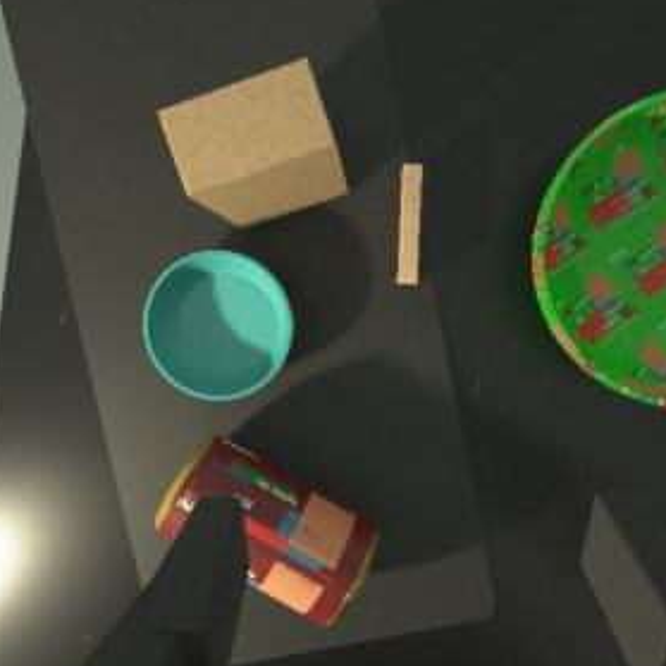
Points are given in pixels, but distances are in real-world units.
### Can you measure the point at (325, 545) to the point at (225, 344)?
About 14.3 centimeters

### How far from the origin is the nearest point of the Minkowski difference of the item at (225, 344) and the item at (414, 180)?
About 6.9 centimeters

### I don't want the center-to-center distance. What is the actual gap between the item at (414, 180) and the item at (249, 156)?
About 3.5 centimeters

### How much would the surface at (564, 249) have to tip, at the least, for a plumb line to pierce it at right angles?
About 33°

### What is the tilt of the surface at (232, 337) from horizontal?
About 0°

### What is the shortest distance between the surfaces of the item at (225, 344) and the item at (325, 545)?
About 2.2 centimeters

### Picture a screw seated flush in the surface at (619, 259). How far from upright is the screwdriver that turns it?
About 0°

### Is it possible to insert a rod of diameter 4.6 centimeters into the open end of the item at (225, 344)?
Yes

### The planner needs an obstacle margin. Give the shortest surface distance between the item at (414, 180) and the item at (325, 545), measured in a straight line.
About 13.9 centimeters

